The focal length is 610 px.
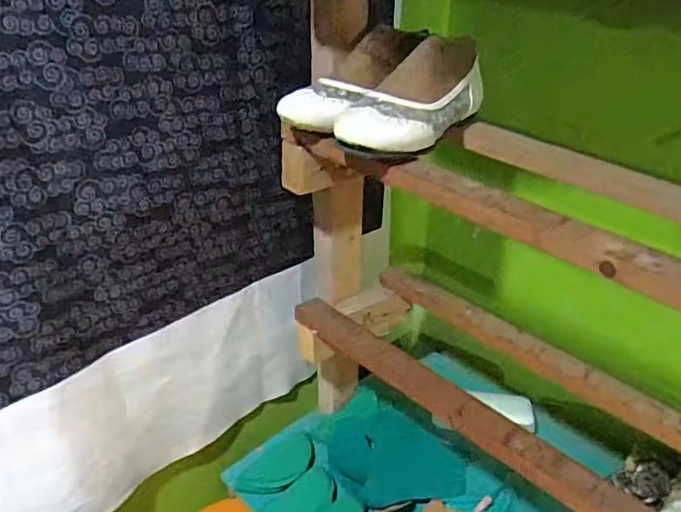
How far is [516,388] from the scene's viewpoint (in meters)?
1.020

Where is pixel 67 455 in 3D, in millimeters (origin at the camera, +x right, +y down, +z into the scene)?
(-322, 236, 716)

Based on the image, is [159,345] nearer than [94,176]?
No

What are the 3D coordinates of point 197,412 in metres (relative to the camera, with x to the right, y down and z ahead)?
(-0.201, 0.220, 0.851)

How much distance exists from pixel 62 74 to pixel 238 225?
286 millimetres

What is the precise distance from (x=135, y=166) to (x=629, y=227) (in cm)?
57.9

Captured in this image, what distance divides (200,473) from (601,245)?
2.275 ft

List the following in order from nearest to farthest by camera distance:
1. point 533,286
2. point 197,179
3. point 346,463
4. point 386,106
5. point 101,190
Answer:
point 386,106
point 101,190
point 197,179
point 346,463
point 533,286

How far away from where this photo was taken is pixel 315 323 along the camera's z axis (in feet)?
2.559

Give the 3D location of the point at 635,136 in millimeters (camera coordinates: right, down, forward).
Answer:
(411, -166, 842)

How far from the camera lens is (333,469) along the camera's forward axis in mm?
843

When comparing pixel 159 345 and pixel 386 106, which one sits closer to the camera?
pixel 386 106

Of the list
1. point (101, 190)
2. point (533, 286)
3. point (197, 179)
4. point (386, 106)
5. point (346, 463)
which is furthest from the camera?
point (533, 286)

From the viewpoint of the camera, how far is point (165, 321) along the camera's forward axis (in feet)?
2.450

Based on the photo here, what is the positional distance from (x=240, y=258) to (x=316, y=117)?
270 millimetres

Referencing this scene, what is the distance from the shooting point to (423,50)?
1.963 ft

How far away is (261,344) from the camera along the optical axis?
89.2 centimetres

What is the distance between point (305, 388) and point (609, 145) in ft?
2.009

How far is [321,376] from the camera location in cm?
93.1

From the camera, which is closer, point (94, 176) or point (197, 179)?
point (94, 176)

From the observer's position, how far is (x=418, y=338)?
1.146m

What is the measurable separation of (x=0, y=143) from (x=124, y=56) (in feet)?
0.469

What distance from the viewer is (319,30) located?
67.7 centimetres
